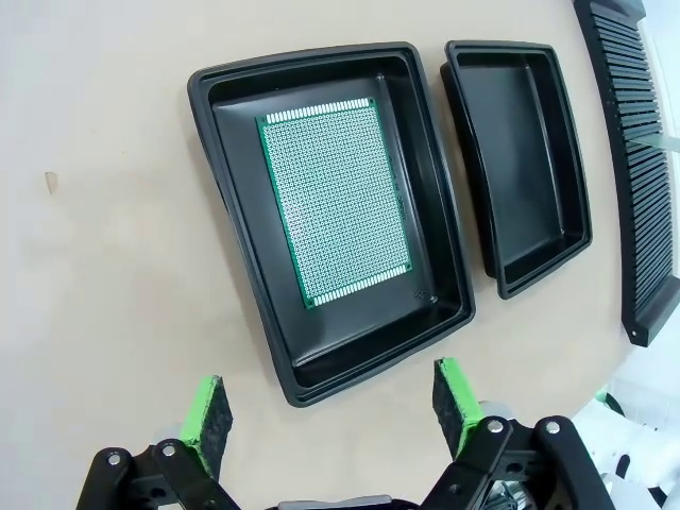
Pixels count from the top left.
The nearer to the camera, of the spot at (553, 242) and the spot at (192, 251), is the spot at (192, 251).
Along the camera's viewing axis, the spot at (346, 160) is 228 mm out.
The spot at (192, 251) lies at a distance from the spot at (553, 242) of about 298 mm.
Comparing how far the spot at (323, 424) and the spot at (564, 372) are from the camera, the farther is the spot at (564, 372).
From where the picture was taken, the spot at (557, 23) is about 306 mm away.
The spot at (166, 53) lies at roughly 178 mm from the camera.
